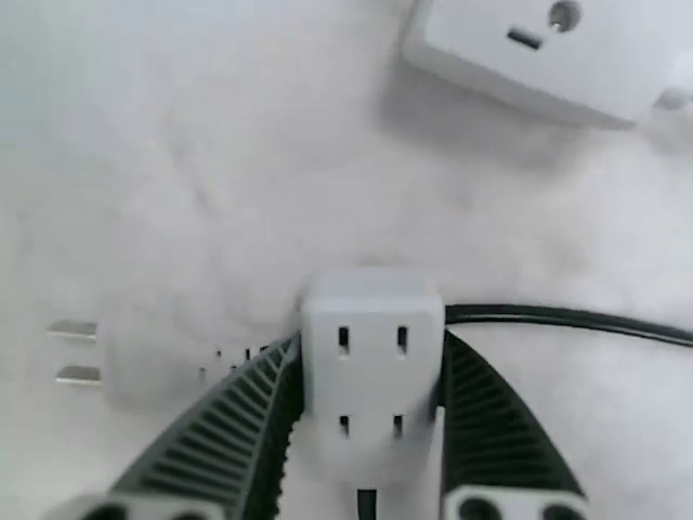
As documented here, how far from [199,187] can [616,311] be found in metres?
0.108

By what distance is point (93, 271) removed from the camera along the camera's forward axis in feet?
0.408

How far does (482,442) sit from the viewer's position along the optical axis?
89 mm

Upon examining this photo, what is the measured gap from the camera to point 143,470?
8.3 centimetres

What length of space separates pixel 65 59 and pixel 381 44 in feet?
0.225

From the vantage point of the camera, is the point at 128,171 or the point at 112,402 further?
the point at 112,402

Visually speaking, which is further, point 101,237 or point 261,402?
point 101,237

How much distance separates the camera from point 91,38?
10.6cm

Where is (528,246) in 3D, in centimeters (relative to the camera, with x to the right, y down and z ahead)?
(4.7, -0.2, 12.1)

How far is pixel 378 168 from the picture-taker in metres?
0.115

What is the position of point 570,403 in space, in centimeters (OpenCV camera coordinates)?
(6.4, 4.1, 13.4)

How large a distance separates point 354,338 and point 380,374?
11 mm

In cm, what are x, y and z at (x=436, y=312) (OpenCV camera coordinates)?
(2.2, 1.3, 10.6)

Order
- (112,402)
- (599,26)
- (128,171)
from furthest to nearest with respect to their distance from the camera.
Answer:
1. (112,402)
2. (128,171)
3. (599,26)

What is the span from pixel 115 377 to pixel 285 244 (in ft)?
0.201

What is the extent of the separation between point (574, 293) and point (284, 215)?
7.5 centimetres

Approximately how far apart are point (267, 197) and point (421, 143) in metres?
0.038

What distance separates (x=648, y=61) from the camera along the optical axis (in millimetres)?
98

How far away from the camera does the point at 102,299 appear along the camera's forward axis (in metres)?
0.127

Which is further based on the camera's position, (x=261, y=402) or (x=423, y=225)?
(x=423, y=225)

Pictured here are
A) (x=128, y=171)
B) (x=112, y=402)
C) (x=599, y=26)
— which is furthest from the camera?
(x=112, y=402)

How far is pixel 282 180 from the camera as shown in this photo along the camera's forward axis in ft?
0.381

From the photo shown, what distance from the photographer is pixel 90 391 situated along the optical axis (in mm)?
137
